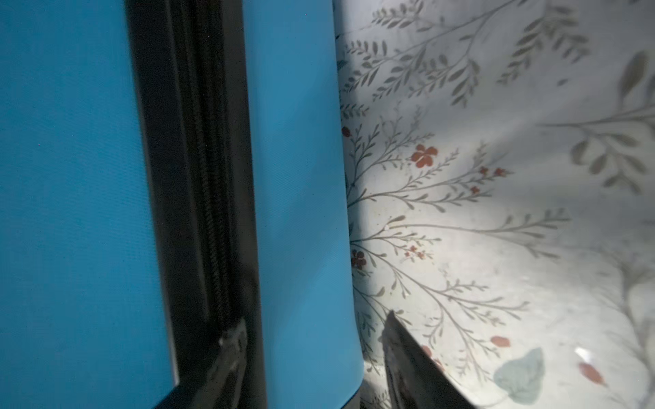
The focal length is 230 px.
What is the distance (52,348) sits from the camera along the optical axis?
7.0cm

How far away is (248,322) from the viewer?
0.093m

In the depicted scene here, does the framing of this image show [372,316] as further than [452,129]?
Yes

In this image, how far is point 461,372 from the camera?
0.455 feet

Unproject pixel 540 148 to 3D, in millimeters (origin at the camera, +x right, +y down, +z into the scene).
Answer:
(101, -22, 104)

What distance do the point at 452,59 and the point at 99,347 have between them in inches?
7.60

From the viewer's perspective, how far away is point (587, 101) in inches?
3.63

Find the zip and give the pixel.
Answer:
(209, 177)

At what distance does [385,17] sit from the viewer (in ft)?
0.486

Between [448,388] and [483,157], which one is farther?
[483,157]

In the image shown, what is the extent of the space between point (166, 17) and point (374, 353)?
22.7cm

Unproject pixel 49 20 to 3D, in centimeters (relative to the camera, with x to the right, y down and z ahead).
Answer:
(-7.9, -5.0, 6.8)

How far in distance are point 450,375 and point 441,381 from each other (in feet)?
0.357

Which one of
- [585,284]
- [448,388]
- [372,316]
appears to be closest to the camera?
[448,388]

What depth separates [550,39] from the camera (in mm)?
98

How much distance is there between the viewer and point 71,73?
2.79 inches

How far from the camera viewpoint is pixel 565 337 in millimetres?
104

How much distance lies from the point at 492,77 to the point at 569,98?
3.1cm
